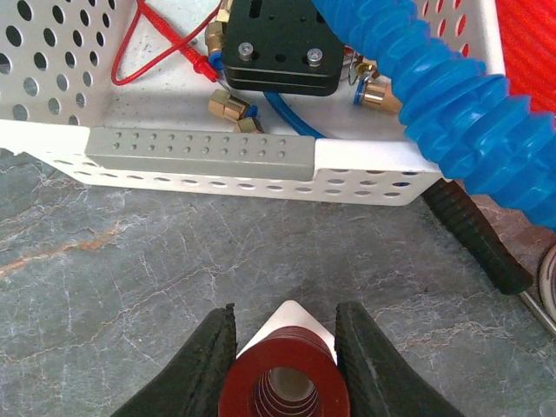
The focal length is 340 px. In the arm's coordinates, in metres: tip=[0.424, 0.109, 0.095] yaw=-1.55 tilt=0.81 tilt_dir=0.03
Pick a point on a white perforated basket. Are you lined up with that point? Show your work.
White perforated basket: pixel (200, 156)
Going straight down, the gripper lands at: (278, 323)
Gap right in the picture ≈ -0.026 m
Gap up in the picture ≈ 0.052 m
Picture right, in the arm's axes = (cos(yaw), sin(yaw)) = (cos(-1.55), sin(-1.55)) = (0.021, -1.000)
Picture up, in the arm's axes = (-sin(yaw), cos(yaw)) = (1.000, 0.021)
Move = gap right × picture right + gap up × picture up = -0.026 × (0.021, -1.000) + 0.052 × (1.000, 0.021) = (0.051, 0.027) m
New position = tip + move = (0.424, 0.109) + (0.051, 0.027) = (0.475, 0.136) m
Distance to move = √(0.051² + 0.027²) = 0.058 m
Lined up (within 0.02 m)? 0.058 ≥ 0.02, so no
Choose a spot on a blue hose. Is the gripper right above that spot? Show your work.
Blue hose: pixel (452, 103)
Going straight down, the gripper lands at: (278, 323)
Gap right in the picture ≈ 0.046 m
Gap up in the picture ≈ 0.054 m
Picture right, in the arm's axes = (cos(yaw), sin(yaw)) = (cos(-1.55), sin(-1.55)) = (0.021, -1.000)
Picture up, in the arm's axes = (-sin(yaw), cos(yaw)) = (1.000, 0.021)
Move = gap right × picture right + gap up × picture up = 0.046 × (0.021, -1.000) + 0.054 × (1.000, 0.021) = (0.055, -0.045) m
New position = tip + move = (0.424, 0.109) + (0.055, -0.045) = (0.479, 0.064) m
Distance to move = √(0.055² + (-0.045)²) = 0.071 m
Lined up (within 0.02 m)? 0.071 ≥ 0.02, so no
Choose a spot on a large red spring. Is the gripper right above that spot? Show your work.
Large red spring: pixel (283, 387)
Going straight down, the gripper lands at: (278, 323)
Gap right in the picture ≈ 0.001 m
Gap up in the picture ≈ -0.018 m
Picture right, in the arm's axes = (cos(yaw), sin(yaw)) = (cos(-1.55), sin(-1.55)) = (0.021, -1.000)
Picture up, in the arm's axes = (-sin(yaw), cos(yaw)) = (1.000, 0.021)
Move = gap right × picture right + gap up × picture up = 0.001 × (0.021, -1.000) + (-0.018) × (1.000, 0.021) = (-0.018, -0.001) m
New position = tip + move = (0.424, 0.109) + (-0.018, -0.001) = (0.406, 0.108) m
Distance to move = √((-0.018)² + (-0.001)²) = 0.018 m
Lined up (within 0.02 m)? 0.018 < 0.02, so yes
